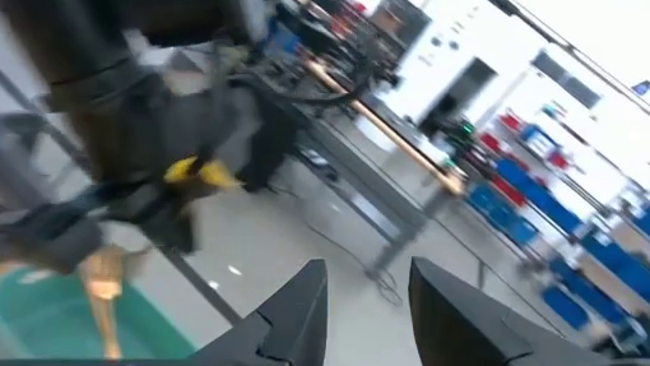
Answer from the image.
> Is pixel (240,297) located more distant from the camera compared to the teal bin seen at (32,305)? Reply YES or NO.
YES
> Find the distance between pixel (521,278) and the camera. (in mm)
around 4752 mm
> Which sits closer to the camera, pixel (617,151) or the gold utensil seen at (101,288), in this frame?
the gold utensil seen at (101,288)
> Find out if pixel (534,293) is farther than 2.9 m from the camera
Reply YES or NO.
YES
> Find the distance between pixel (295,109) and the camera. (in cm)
around 252.4 cm
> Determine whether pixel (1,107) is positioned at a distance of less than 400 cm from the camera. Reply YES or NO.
YES
